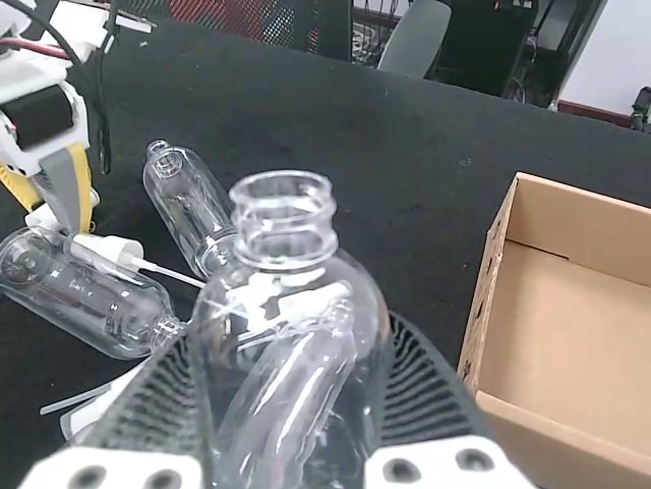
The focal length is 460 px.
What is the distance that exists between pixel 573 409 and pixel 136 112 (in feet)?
1.282

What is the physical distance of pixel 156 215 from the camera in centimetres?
32.3

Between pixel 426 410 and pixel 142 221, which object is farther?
pixel 142 221

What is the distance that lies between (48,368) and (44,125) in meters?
0.125

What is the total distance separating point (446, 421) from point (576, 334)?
0.775 ft

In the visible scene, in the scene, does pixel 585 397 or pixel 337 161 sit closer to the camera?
pixel 585 397

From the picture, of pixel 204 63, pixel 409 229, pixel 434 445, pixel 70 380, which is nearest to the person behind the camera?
pixel 434 445

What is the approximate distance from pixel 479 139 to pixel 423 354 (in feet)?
1.100

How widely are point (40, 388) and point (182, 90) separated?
29.0 cm

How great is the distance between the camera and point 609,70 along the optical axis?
4.707ft

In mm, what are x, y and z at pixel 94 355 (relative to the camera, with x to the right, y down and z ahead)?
(-118, 61, 244)

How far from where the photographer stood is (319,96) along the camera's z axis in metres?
0.435

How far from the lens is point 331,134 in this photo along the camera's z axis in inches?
15.78

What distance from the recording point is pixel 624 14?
4.465ft

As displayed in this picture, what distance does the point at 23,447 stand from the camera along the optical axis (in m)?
0.215

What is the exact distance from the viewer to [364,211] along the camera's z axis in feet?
1.123

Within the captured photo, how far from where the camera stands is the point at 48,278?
261mm

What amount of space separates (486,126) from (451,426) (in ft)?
1.221

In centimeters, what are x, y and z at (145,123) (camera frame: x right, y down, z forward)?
(-14.8, -9.8, 39.5)

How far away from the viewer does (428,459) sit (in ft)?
0.254

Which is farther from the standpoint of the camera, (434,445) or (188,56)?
(188,56)

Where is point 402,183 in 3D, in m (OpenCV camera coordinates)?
(0.066, -0.043, 0.363)

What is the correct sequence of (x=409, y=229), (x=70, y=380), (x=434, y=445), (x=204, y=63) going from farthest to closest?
(x=204, y=63) → (x=409, y=229) → (x=70, y=380) → (x=434, y=445)
